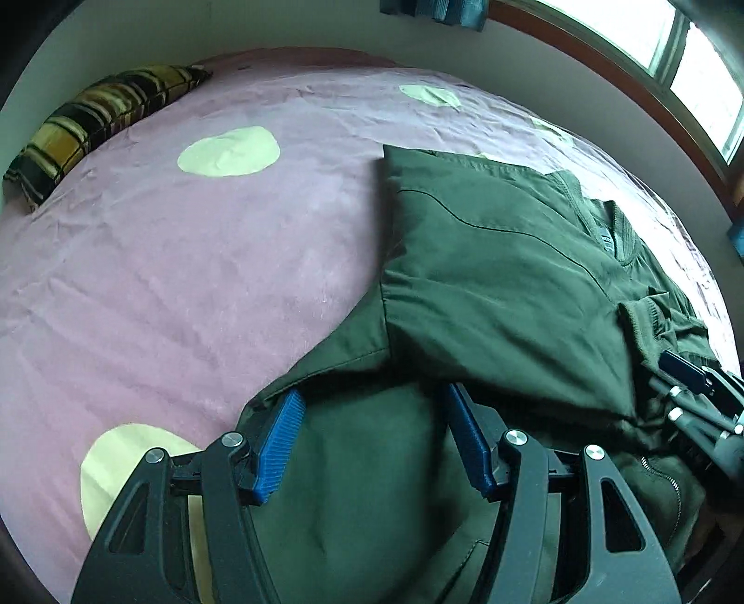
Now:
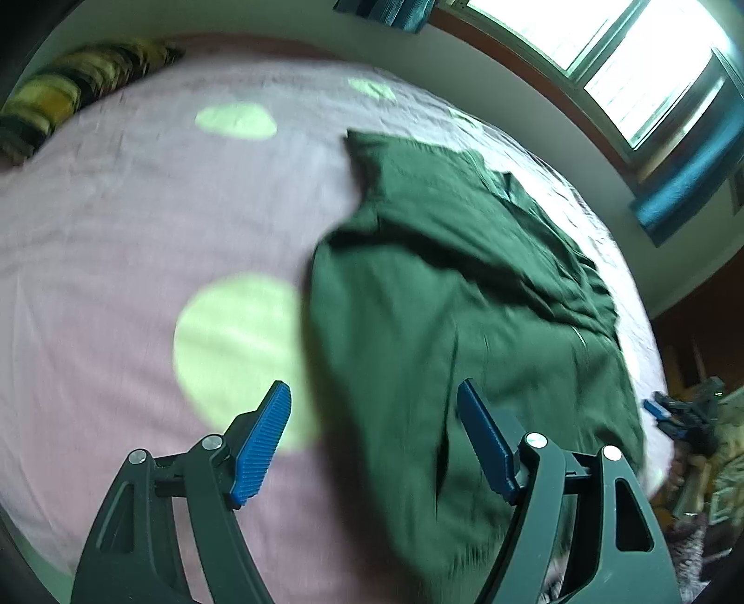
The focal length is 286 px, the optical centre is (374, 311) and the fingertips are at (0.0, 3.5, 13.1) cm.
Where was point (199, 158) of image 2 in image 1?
[155, 213]
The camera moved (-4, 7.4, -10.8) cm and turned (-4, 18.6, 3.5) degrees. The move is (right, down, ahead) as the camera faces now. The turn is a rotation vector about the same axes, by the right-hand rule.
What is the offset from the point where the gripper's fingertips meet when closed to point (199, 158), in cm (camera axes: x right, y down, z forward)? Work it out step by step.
In image 1: (155, 213)
Lens distortion: too large to triangulate
Depth by eye ≈ 20.2 cm
Right of the camera ≈ -16.4 cm
Down from the camera ≈ -14.4 cm
Offset = (right, down, depth) - fingertips = (-16.4, -14.4, 20.2) - (0.0, 3.5, 13.1) = (-16.4, -17.9, 7.1) cm
Between the fingers? no
